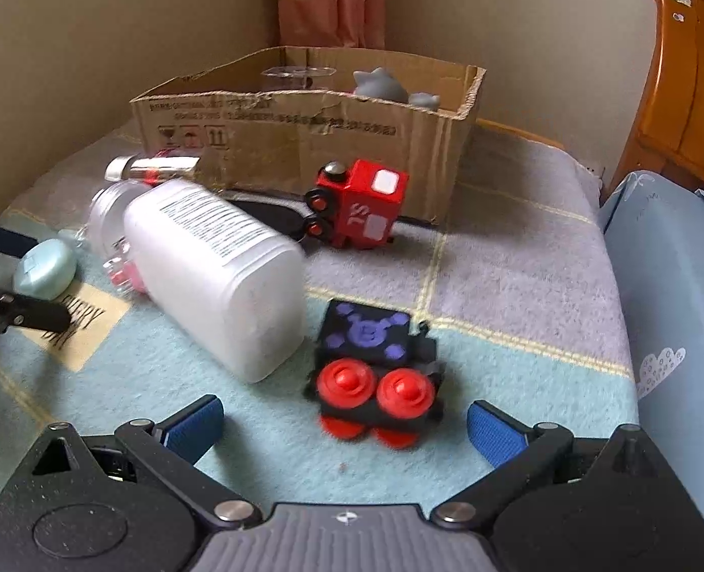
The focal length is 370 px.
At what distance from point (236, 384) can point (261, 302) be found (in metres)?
0.05

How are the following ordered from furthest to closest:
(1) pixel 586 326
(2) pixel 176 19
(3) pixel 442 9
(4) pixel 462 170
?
(3) pixel 442 9
(2) pixel 176 19
(4) pixel 462 170
(1) pixel 586 326

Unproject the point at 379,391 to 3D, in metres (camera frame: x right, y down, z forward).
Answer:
(0.010, 0.036, 0.127)

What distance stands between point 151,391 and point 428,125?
195mm

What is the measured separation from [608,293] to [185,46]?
710 mm

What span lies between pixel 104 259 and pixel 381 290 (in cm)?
16.1

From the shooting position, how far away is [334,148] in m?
0.22

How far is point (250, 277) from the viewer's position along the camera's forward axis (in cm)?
12.3

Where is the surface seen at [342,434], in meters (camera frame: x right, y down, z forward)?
(-0.004, 0.057, 0.139)

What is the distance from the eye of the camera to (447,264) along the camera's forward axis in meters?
0.22

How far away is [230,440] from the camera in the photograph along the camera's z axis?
13.8cm

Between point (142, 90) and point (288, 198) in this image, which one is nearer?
point (288, 198)

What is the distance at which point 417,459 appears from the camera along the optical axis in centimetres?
13.6

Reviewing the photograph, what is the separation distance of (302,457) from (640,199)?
863 millimetres

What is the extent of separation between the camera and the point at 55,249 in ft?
0.63

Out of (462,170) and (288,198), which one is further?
(462,170)

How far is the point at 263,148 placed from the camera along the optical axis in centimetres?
23.7

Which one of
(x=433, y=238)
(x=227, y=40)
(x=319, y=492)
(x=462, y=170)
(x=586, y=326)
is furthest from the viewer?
(x=227, y=40)

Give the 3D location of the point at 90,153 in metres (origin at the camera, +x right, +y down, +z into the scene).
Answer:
(-0.301, -0.161, 0.342)

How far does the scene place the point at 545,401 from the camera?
154 millimetres

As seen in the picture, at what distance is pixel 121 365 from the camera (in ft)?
0.52

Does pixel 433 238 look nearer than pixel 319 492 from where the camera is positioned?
No

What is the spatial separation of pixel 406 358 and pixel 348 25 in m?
0.79
